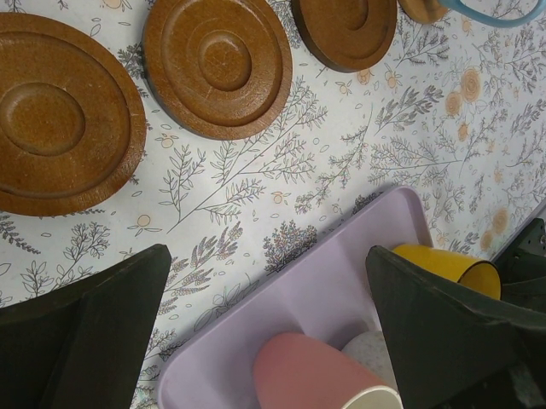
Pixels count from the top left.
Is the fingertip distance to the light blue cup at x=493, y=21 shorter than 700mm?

Yes

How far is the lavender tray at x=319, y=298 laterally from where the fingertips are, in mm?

46 to the right

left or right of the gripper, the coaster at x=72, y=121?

left

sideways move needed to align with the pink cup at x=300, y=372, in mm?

22 to the right

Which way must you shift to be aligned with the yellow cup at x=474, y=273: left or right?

right

